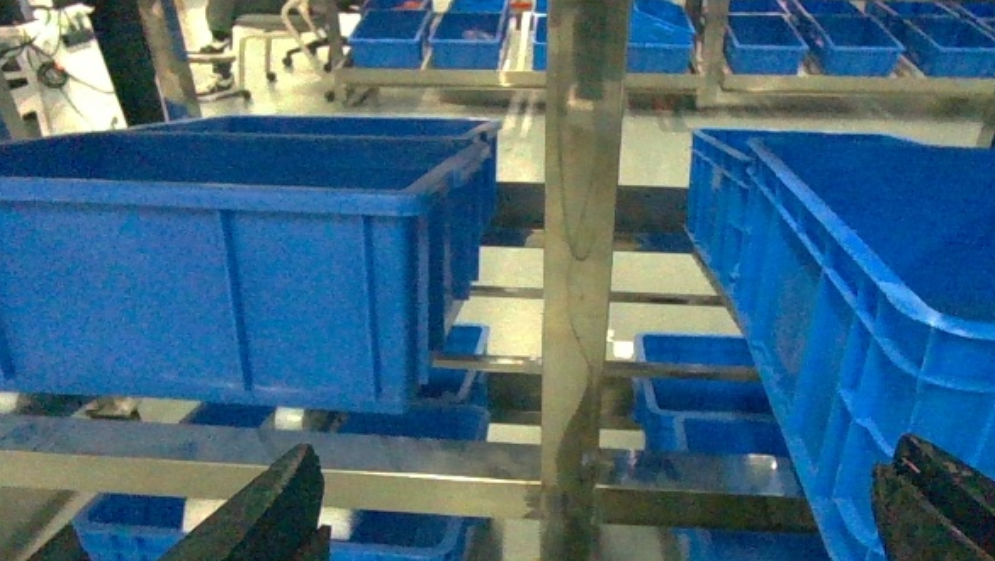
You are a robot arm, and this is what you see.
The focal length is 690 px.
L/R offset to the crate at (902, 296) from the tips, in cm? Leave out the unit. Positive means right.
Answer: 15.8
Tell me the distance from the viewpoint to the crate at (902, 296). Use cm. Leave out the unit.
Answer: 31.6
